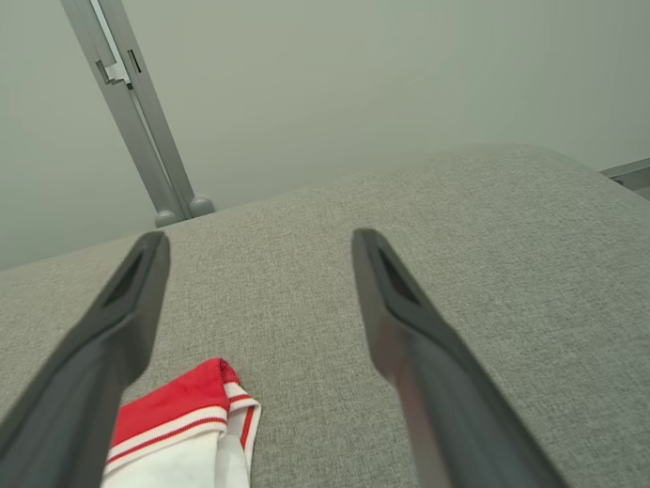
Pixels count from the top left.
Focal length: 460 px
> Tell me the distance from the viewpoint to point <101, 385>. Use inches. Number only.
2.8
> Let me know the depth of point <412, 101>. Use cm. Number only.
70.0
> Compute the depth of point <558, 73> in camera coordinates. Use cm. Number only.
73.7
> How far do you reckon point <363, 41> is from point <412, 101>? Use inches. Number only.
4.7
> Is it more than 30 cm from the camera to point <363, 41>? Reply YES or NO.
YES.
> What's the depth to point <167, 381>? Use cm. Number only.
27.1
